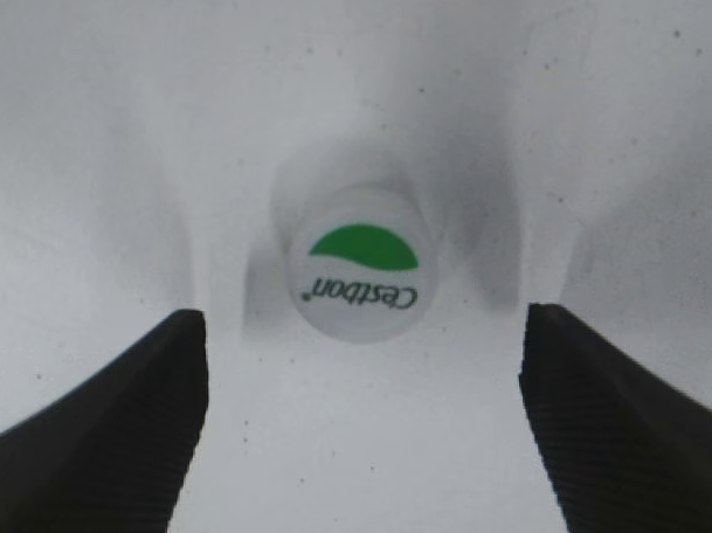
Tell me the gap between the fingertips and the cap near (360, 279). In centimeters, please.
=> 1.9 cm
